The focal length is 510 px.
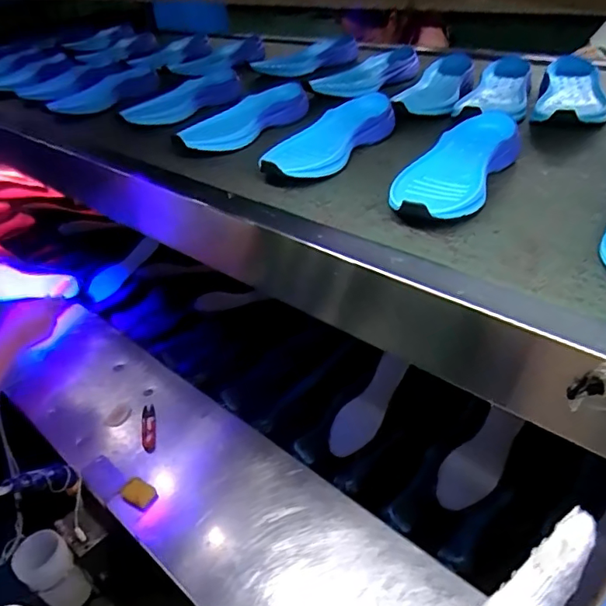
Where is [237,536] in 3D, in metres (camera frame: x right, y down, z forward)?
(-0.094, 0.333, 0.726)

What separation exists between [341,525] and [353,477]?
0.119 metres

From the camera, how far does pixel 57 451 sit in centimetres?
89.8

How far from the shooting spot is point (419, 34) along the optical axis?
5.266 ft

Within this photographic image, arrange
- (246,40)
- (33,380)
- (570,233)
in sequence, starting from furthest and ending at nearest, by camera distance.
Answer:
(246,40)
(33,380)
(570,233)

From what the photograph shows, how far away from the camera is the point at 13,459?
1003mm

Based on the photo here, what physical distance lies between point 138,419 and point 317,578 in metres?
0.431

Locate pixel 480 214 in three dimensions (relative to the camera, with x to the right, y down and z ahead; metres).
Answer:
(0.185, -0.093, 0.532)

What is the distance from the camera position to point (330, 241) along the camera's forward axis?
505mm

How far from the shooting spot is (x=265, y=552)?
0.693 meters

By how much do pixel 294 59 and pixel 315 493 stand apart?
0.872m

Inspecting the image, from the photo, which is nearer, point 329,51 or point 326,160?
point 326,160

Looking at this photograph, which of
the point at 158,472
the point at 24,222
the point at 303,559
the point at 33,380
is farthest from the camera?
the point at 24,222

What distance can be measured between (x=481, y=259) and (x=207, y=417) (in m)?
0.601

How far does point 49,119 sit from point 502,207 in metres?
0.916

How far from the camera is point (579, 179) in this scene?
1.927 feet

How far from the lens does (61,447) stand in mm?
899

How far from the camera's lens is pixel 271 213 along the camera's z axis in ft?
1.855

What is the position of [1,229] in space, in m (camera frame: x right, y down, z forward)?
(-1.077, -0.263, 1.824)

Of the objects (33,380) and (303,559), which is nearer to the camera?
(303,559)

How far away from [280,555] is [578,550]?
1.622 ft

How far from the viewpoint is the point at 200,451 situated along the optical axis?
85.6 centimetres

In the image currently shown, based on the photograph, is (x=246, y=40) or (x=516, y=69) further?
(x=246, y=40)
